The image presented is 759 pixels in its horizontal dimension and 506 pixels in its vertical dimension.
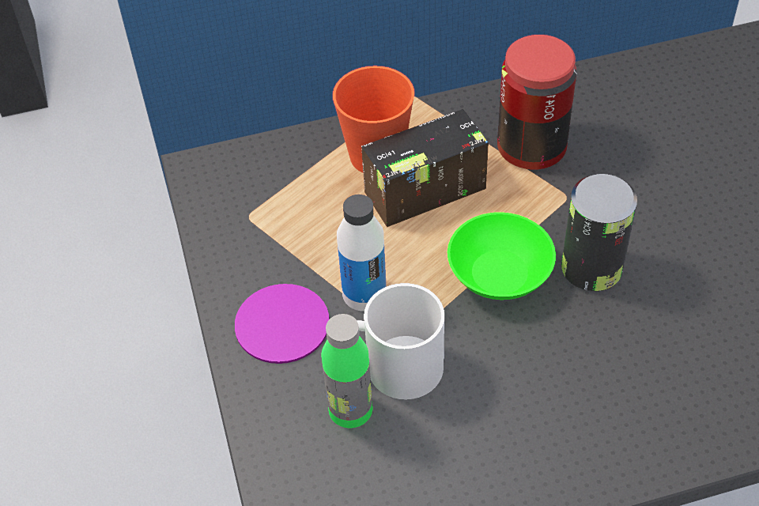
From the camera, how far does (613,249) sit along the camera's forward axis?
1.198 meters

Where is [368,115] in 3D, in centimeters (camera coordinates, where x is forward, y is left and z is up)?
(138.5, 1.4, 16.3)

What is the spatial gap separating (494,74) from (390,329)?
2.822ft

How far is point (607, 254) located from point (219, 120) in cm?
84.9

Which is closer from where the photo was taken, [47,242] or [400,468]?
[400,468]

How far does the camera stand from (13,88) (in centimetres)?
258.8

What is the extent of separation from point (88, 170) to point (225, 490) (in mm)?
851

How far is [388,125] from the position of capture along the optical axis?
1.294m

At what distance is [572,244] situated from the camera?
1.216 m

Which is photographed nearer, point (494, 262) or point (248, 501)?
point (248, 501)

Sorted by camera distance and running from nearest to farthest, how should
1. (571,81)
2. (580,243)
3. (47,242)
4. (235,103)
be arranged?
(580,243) → (571,81) → (235,103) → (47,242)

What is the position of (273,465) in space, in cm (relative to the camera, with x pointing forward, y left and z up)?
(113.9, 10.4, -20.7)

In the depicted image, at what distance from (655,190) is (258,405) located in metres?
0.520

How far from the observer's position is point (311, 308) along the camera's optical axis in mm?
1250

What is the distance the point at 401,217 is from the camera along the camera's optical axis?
132.0 centimetres

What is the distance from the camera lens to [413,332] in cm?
121.6

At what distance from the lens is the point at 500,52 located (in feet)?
6.311

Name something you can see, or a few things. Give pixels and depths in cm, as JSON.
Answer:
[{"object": "mug", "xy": [405, 326], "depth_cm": 121.1}, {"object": "coaster", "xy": [281, 323], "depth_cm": 123.9}]
